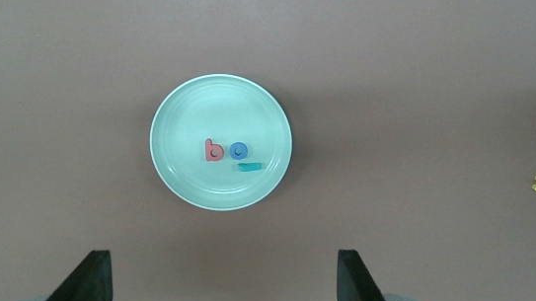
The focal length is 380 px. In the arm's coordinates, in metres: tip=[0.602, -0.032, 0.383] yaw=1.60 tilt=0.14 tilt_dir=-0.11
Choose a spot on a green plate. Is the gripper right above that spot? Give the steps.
Green plate: at (228, 110)
Spot straight below the gripper: (247, 95)
Offset right in the picture ~ -0.029 m
Offset up in the picture ~ -0.021 m
Picture right, in the arm's axes = (cos(yaw), sin(yaw)) = (cos(1.60), sin(1.60)) = (-0.029, 1.000)
Picture up, in the arm's axes = (-sin(yaw), cos(yaw)) = (-1.000, -0.029)
Move = offset right * picture right + offset up * picture up = -0.029 * (-0.029, 1.000) + (-0.021) * (-1.000, -0.029) = (0.022, -0.028) m
Target = tip + move = (0.602, -0.032) + (0.022, -0.028) = (0.624, -0.060) m
Distance to move = sqrt(0.022**2 + (-0.028)**2) = 0.036 m
Lined up (within 0.02 m)? 0.036 >= 0.02, so no
